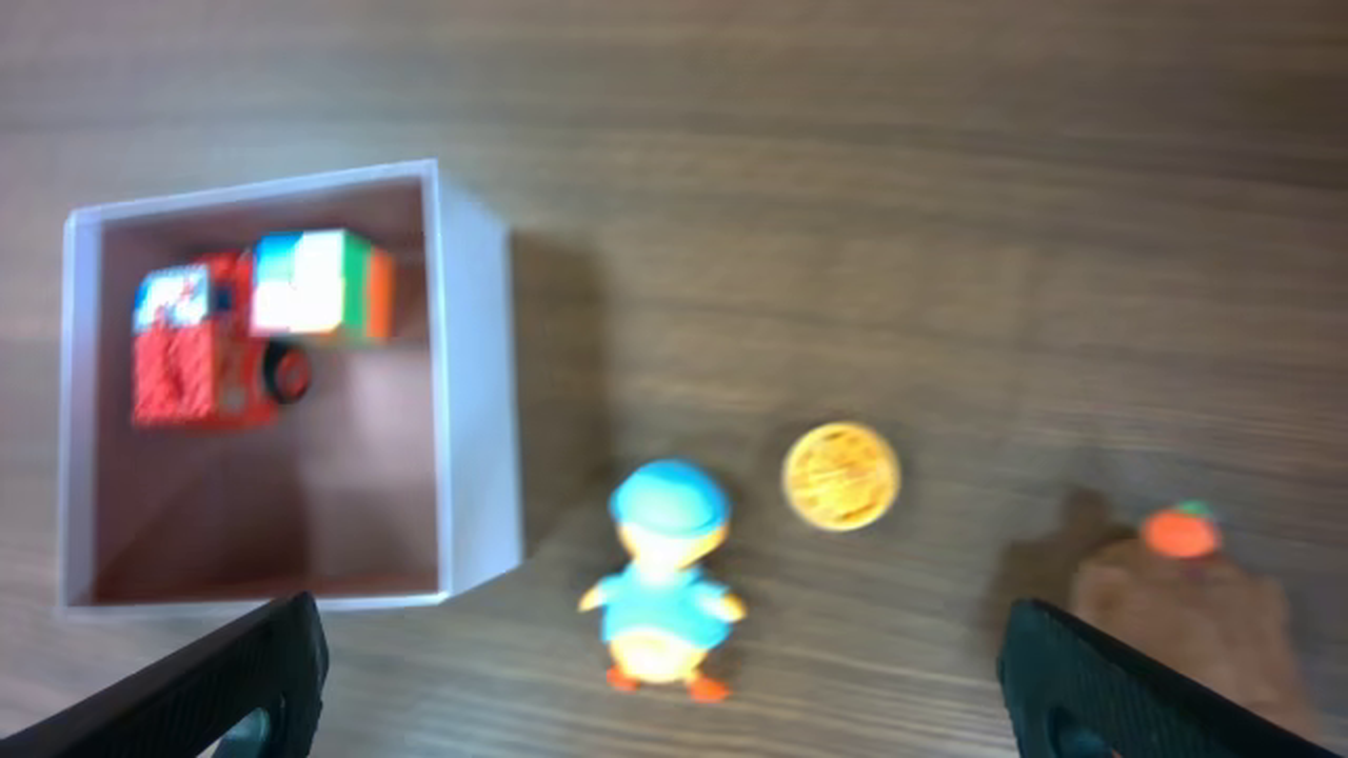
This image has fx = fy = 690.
is the yellow disc at pixel <839, 470> over 3 centimetres wide
Write 1 for yes and 0 for no.
=> 1
